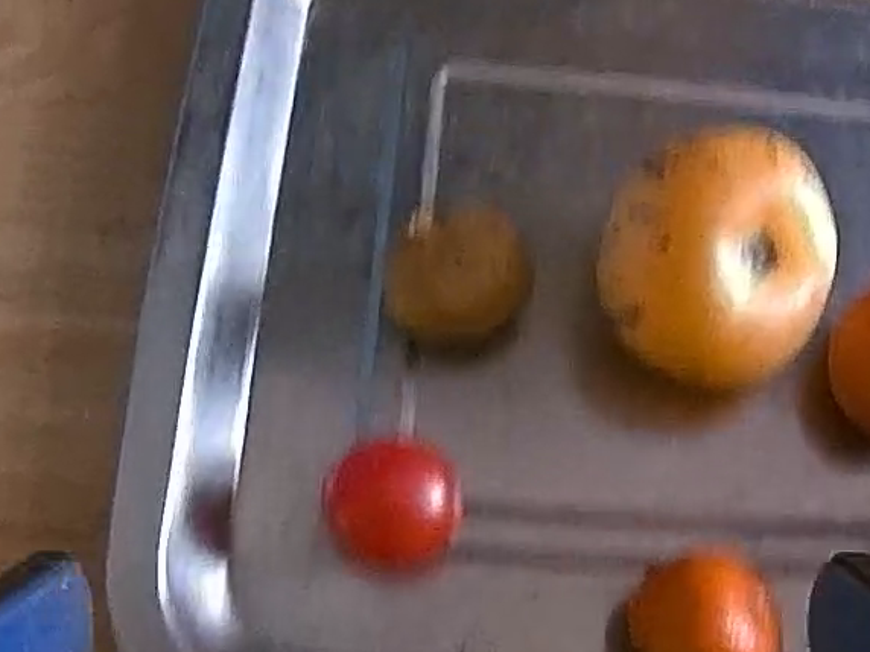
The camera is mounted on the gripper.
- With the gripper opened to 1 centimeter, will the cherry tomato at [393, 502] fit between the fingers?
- no
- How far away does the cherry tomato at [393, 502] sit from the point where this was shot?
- The camera is 201 millimeters from the cherry tomato at [393, 502].
